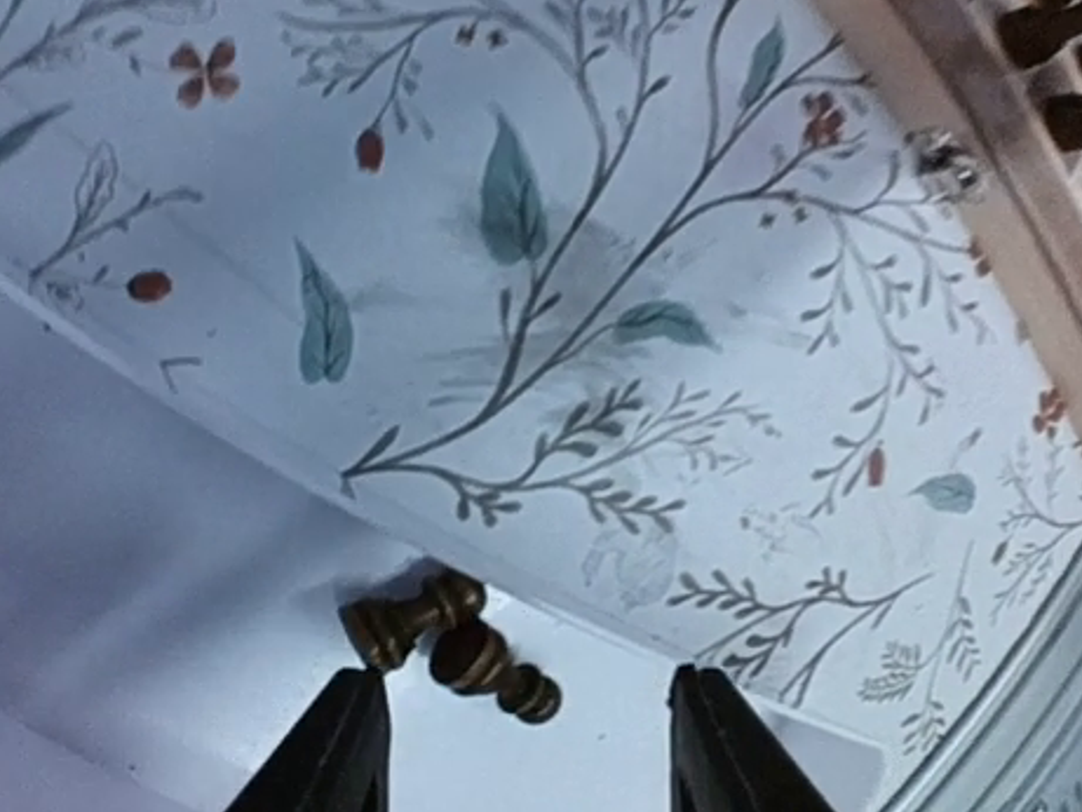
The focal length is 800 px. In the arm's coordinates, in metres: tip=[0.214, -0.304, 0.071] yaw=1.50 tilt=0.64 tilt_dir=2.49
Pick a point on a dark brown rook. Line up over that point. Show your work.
Dark brown rook: at (386, 627)
Where the gripper would land: (424, 593)
Gap right in the picture ≈ -0.009 m
Gap up in the picture ≈ -0.006 m
Picture right, in the arm's axes = (cos(yaw), sin(yaw)) = (cos(1.50), sin(1.50)) = (0.071, 0.997)
Picture up, in the arm's axes = (-sin(yaw), cos(yaw)) = (-0.997, 0.071)
Move = gap right · picture right + gap up · picture up = -0.009 · (0.071, 0.997) + (-0.006) · (-0.997, 0.071) = (0.005, -0.009) m
New position = tip + move = (0.214, -0.304) + (0.005, -0.009) = (0.219, -0.313) m
Length of the move = √(0.005² + (-0.009)²) = 0.010 m
Lined up before moving (within 0.02 m)? 0.010 < 0.02, so yes
